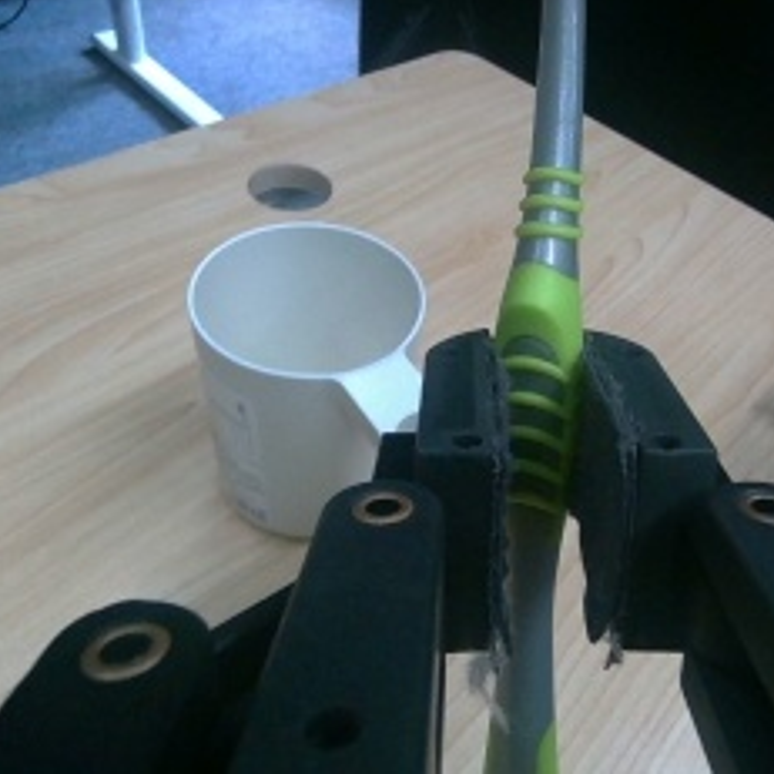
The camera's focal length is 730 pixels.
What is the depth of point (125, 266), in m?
0.37
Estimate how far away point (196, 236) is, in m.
0.39
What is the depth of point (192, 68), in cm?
179.4
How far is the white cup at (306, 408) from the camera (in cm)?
26.7
